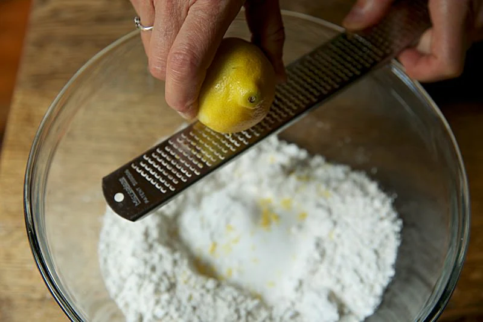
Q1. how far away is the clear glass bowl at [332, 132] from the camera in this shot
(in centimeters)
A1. About 56.0 centimeters

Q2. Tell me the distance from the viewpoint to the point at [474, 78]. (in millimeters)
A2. About 571 millimeters

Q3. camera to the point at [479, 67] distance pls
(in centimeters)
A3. About 57.2 centimeters

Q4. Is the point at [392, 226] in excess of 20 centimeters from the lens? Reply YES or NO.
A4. YES

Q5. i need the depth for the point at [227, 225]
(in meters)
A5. About 0.514 meters

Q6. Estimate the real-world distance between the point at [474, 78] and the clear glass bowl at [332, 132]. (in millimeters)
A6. About 117 millimeters

